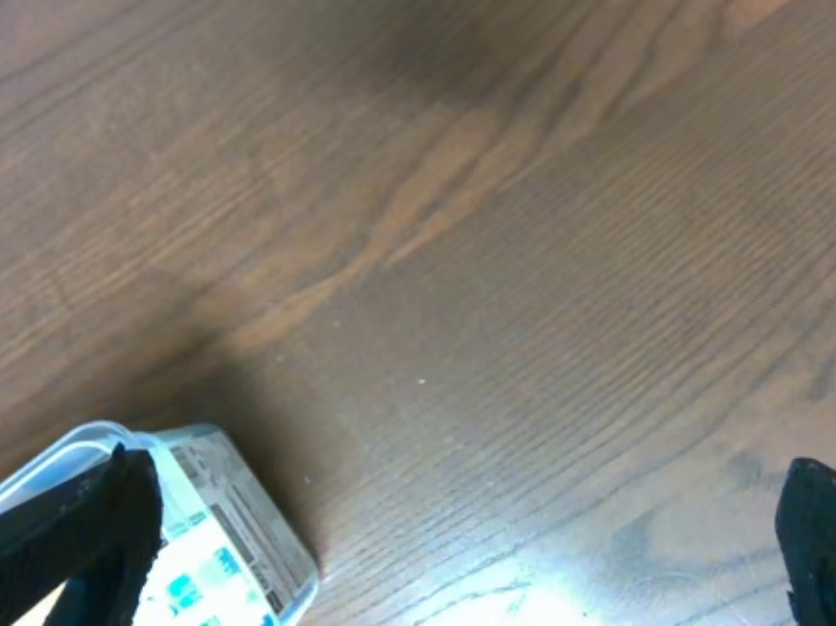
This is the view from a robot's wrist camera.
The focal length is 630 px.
Q: How far ahead of the fingertips, along the approach axis, is the container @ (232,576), in millimetres? Reply in plain English.
A: Looking down the gripper's axis, the fingertips are behind the container by 123 millimeters.
Q: Estimate the sideways and vertical offset of the container from the gripper's line of sight. Measure in millimetres. Reply in plain English.
A: The lateral and vertical move bringing the gripper in line with the container is 105 millimeters to the left and 164 millimeters down.
